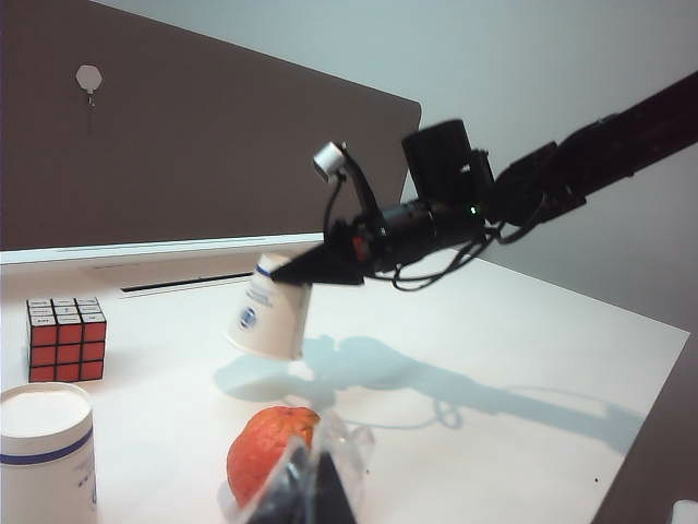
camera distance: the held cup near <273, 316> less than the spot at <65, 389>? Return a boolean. false
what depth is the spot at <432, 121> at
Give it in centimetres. Looking through the camera, the spot at <432, 121> is about 149.6 centimetres away.
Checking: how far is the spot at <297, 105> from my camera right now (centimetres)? The range from the camera to the spot at <297, 105> is 91.1 centimetres.
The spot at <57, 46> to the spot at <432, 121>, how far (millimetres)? The 3D distance between the spot at <57, 46> and the spot at <432, 121> comes to 1085 millimetres.
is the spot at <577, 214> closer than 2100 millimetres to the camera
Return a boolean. true
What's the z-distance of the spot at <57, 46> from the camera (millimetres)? The spot at <57, 46> is at a depth of 599 millimetres.
